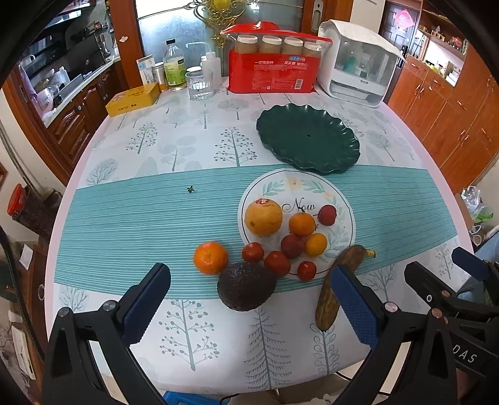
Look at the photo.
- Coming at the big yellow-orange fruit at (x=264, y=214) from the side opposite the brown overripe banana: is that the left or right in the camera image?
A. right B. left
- B
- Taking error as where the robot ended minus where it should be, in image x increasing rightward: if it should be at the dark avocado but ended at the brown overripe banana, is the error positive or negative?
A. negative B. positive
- B
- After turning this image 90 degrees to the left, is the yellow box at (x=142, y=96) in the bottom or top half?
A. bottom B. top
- A
